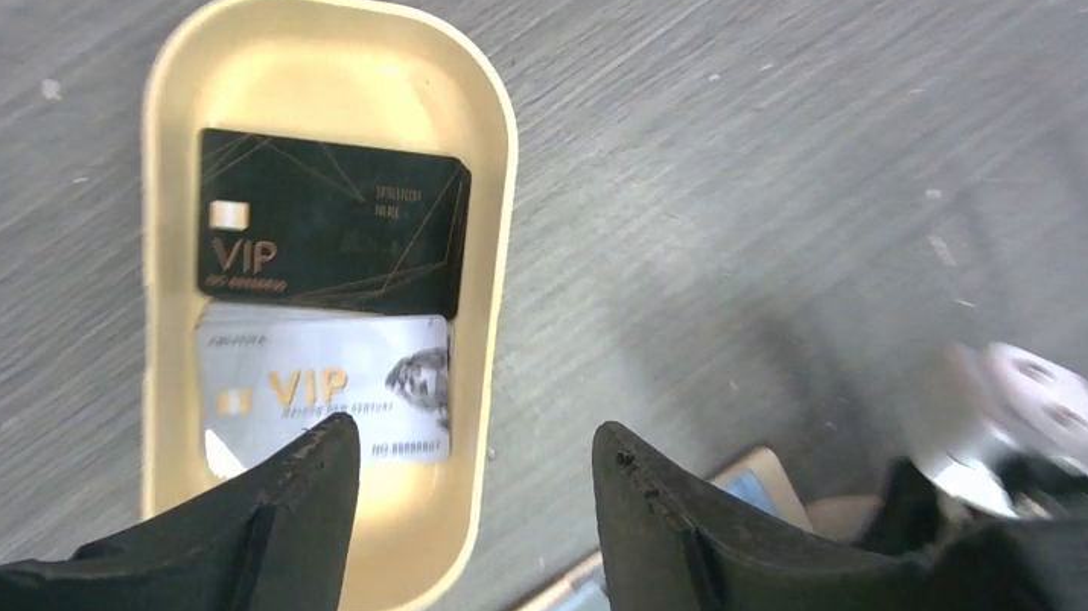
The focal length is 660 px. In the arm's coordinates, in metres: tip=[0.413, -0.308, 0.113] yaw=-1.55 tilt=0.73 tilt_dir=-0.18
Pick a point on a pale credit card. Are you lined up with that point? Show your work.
Pale credit card: pixel (288, 370)
Where the gripper would land if lowered straight down: (432, 361)
Error right in the image ≈ -0.050 m
Error up in the image ≈ -0.001 m
Image right, in the arm's axes = (cos(yaw), sin(yaw)) = (cos(-1.55), sin(-1.55)) = (0.021, -1.000)
Image up, in the arm's axes = (-sin(yaw), cos(yaw)) = (1.000, 0.021)
Move = error right * image right + error up * image up = -0.050 * (0.021, -1.000) + (-0.001) * (1.000, 0.021) = (-0.002, 0.050) m
New position = tip + move = (0.413, -0.308) + (-0.002, 0.050) = (0.411, -0.258) m
Length of the move = sqrt((-0.002)^2 + 0.050^2) = 0.050 m
Lined up (within 0.02 m)? 0.050 >= 0.02, so no
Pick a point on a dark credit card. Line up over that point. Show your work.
Dark credit card: pixel (334, 218)
Where the gripper would land if lowered straight down: (432, 361)
Error right in the image ≈ -0.032 m
Error up in the image ≈ 0.050 m
Image right, in the arm's axes = (cos(yaw), sin(yaw)) = (cos(-1.55), sin(-1.55)) = (0.021, -1.000)
Image up, in the arm's axes = (-sin(yaw), cos(yaw)) = (1.000, 0.021)
Move = error right * image right + error up * image up = -0.032 * (0.021, -1.000) + 0.050 * (1.000, 0.021) = (0.049, 0.033) m
New position = tip + move = (0.413, -0.308) + (0.049, 0.033) = (0.462, -0.275) m
Length of the move = sqrt(0.049^2 + 0.033^2) = 0.059 m
Lined up before the move (within 0.02 m)? 0.059 >= 0.02, so no
